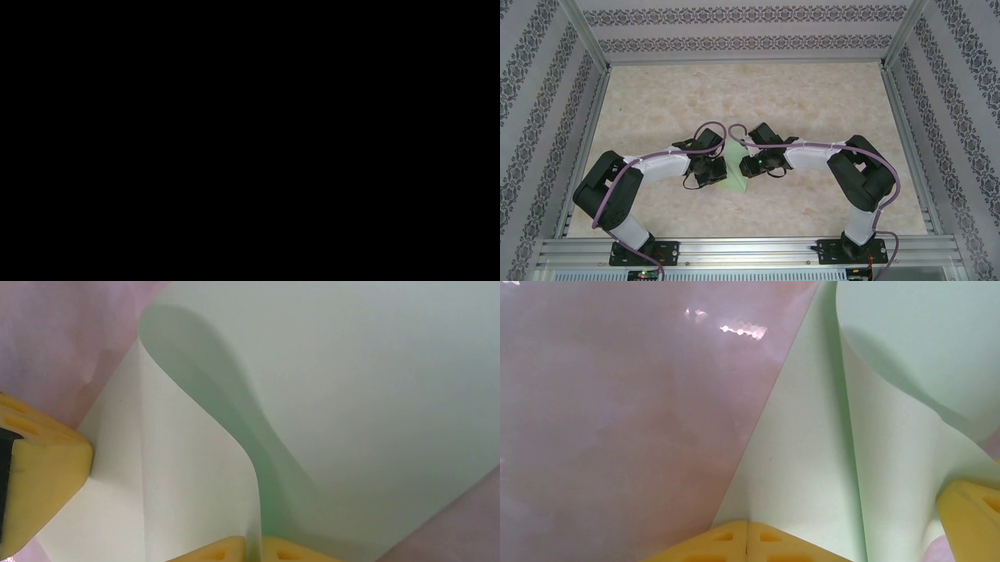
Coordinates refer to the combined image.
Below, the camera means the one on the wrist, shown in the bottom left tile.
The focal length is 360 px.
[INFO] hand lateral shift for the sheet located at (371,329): Right: 2.8 centimetres.
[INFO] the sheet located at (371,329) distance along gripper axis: 1.9 centimetres.
